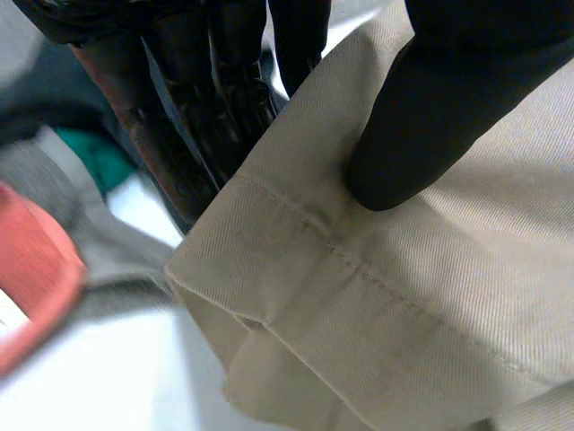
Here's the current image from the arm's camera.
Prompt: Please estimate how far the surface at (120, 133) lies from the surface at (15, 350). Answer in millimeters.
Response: Around 177 mm, point to point.

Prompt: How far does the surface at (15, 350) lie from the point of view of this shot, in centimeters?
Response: The depth is 19 cm.

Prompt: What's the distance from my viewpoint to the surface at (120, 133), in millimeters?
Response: About 293 mm.

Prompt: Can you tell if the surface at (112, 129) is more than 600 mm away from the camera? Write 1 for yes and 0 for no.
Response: 0

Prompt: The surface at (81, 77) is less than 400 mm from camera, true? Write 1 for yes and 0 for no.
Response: 1

